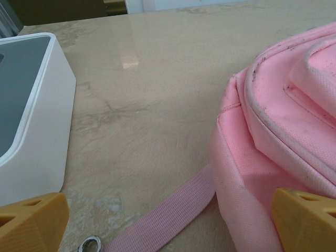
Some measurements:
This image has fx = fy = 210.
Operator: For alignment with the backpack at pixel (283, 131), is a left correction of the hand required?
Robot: no
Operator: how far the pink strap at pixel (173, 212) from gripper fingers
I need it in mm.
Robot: 63 mm
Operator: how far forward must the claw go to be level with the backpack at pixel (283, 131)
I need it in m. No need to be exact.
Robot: 0.02 m
